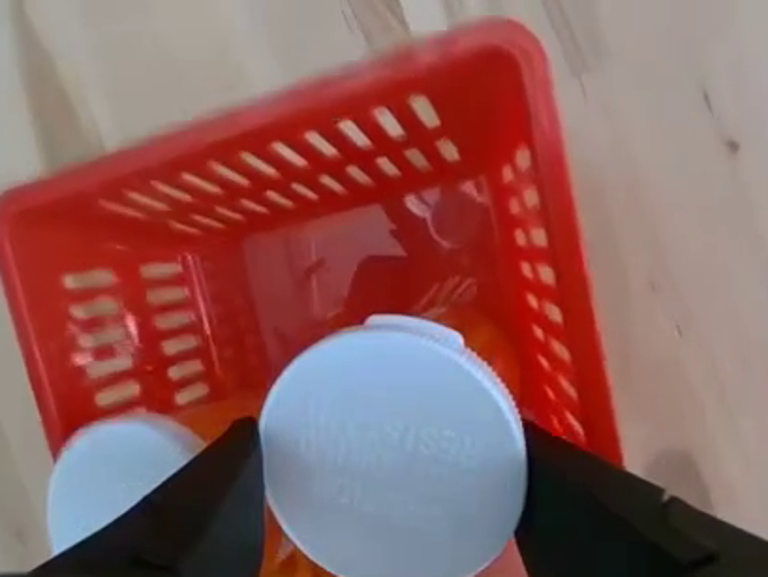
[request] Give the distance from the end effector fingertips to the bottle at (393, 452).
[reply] 1.7 cm
